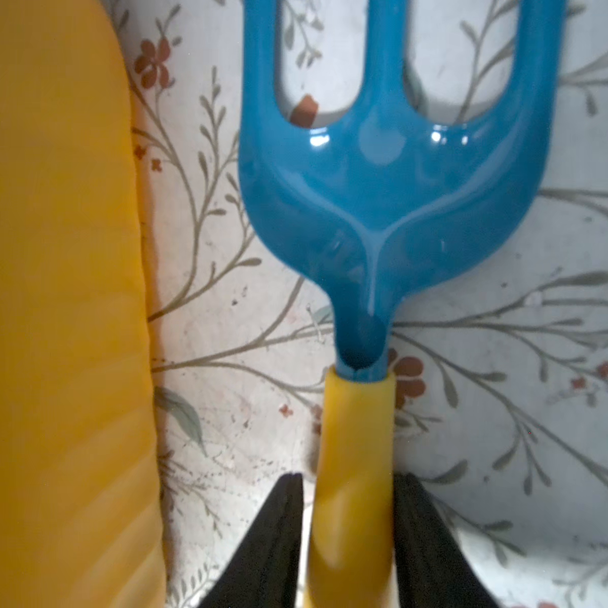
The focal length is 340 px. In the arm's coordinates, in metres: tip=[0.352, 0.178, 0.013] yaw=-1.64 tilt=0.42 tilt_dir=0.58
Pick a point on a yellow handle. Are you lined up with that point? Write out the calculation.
Yellow handle: at (350, 547)
Spot straight below the gripper: (354, 493)
Error right in the picture: about 0.003 m
Error up in the picture: about -0.003 m
Picture right, in the arm's axes = (cos(yaw), sin(yaw)) = (cos(-1.64), sin(-1.64)) = (-0.069, -0.998)
Picture up, in the arm's axes = (-sin(yaw), cos(yaw)) = (0.998, -0.069)
Move = error right * picture right + error up * picture up = 0.003 * (-0.069, -0.998) + (-0.003) * (0.998, -0.069) = (-0.003, -0.003) m
Goal = tip + move = (0.352, 0.178) + (-0.003, -0.003) = (0.349, 0.175) m
Distance to move = sqrt((-0.003)^2 + (-0.003)^2) = 0.004 m
Lined up (within 0.02 m)? 0.004 < 0.02, so yes
